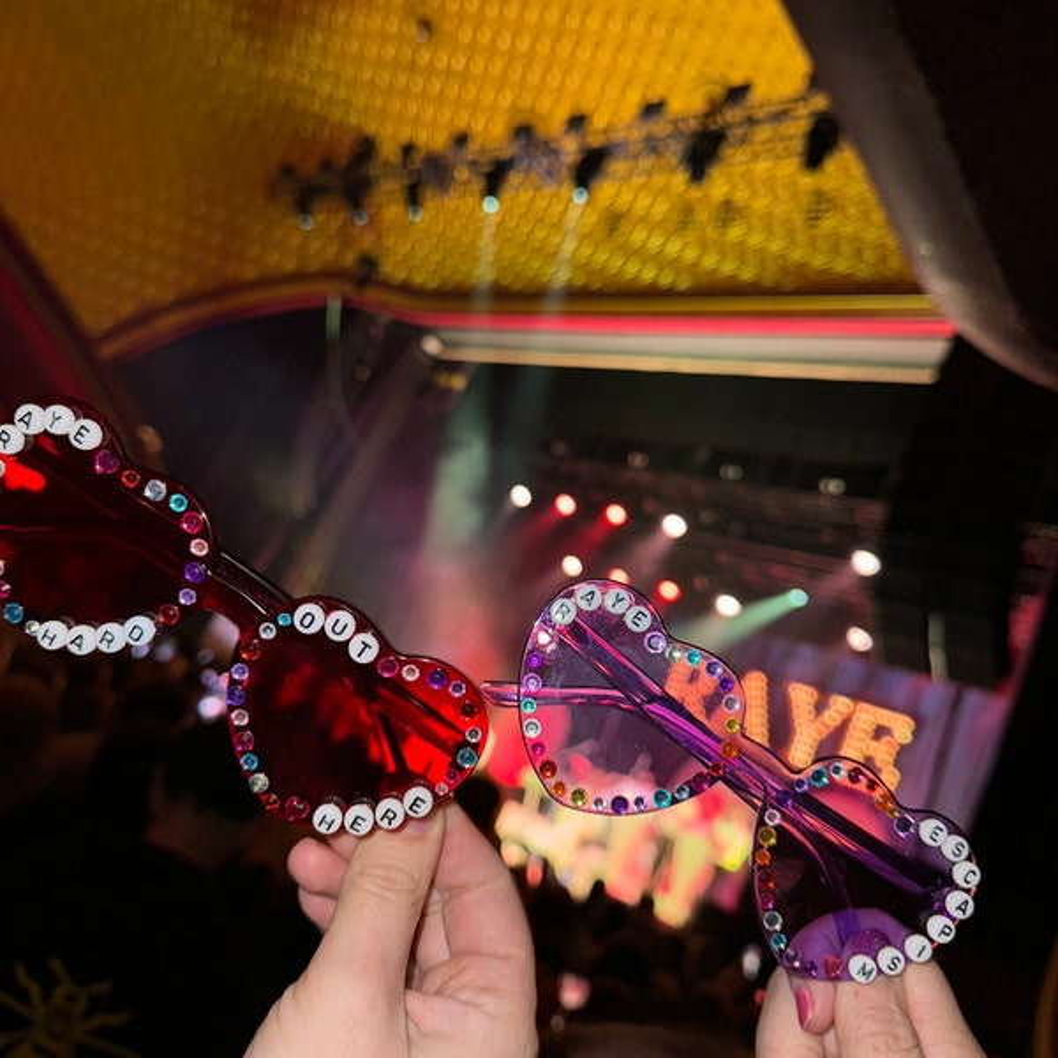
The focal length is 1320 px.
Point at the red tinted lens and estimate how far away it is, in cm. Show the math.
Position in the image: (348, 720)
Edge pixels: (231, 672), (471, 771)
Size in pixels = sqrt((471 - 231)**2 + (771 - 672)**2) = 260 px
Physical size ~ 6.3 cm
Depth = focal length * physical size / size in pixels = 1320 * 6.3 / 260 = 32.0 cm
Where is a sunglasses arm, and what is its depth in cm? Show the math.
Position in the image: (743, 764)
Edge pixels: (556, 630), (923, 887)
Size in pixels = sqrt((923 - 556)**2 + (887 - 630)**2) = 448 px
Physical size ~ 11.3 cm
Depth = focal length * physical size / size in pixels = 1320 * 11.3 / 448 = 33.3 cm
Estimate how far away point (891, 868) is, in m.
0.331
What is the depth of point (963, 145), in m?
0.393
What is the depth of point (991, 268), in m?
0.427
